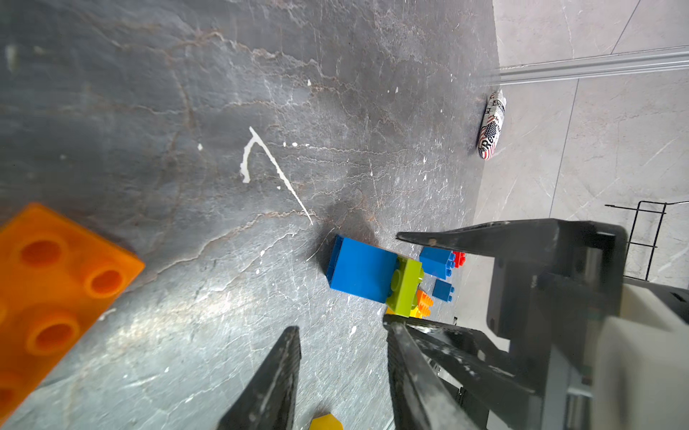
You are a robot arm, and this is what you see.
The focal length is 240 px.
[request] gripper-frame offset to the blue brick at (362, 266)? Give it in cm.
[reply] Go 1.3 centimetres to the right, 2.1 centimetres down and 6.7 centimetres forward.
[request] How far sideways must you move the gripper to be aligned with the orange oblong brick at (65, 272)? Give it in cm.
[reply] Just about 7.9 centimetres to the left.
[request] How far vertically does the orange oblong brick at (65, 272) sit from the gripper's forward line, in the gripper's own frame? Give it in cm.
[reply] Nudge it 4.1 centimetres up.
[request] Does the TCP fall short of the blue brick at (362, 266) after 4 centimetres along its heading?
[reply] Yes
